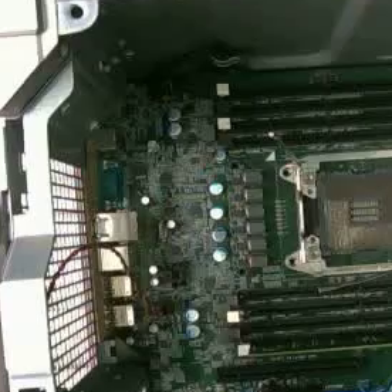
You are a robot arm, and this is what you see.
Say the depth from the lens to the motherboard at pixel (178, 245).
About 35.4 cm.

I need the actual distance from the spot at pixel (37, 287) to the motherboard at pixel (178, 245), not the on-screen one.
About 15.4 cm.

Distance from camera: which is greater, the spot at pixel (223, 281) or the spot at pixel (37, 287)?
The spot at pixel (223, 281).

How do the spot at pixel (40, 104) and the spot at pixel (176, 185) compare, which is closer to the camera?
The spot at pixel (40, 104).

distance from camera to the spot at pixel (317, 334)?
About 34.0 cm.

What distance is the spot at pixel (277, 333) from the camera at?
About 34.2 cm.

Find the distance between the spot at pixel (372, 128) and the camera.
About 34.4 cm.

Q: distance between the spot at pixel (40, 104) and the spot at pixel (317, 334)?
About 21.4 cm.

